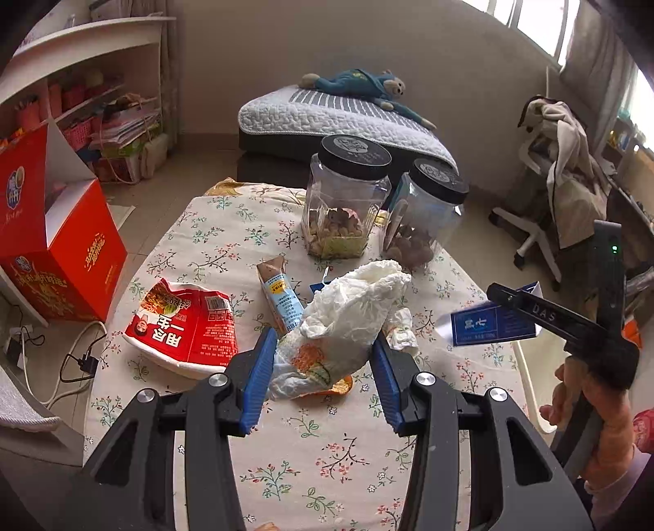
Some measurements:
Give the depth of the crumpled white paper wad at pixel (x=352, y=315) relative to the camera. Roughly is fine. Roughly 108 mm from the viewpoint.
How far off is the crushed red noodle cup at pixel (x=184, y=327) from whoever took this picture? Roughly is fine. It's 237 mm away.
Estimate the distance from the camera to the small milk carton at pixel (x=282, y=302). Roughly is fine. 258 mm or so.
What's the depth to the floral tablecloth at pixel (x=311, y=454)? Roughly is fine. Its depth is about 209 mm.
What's the distance between the floral tablecloth at pixel (x=311, y=454) and the small milk carton at pixel (x=282, y=302)? Roughly is fine. Just about 165 mm.
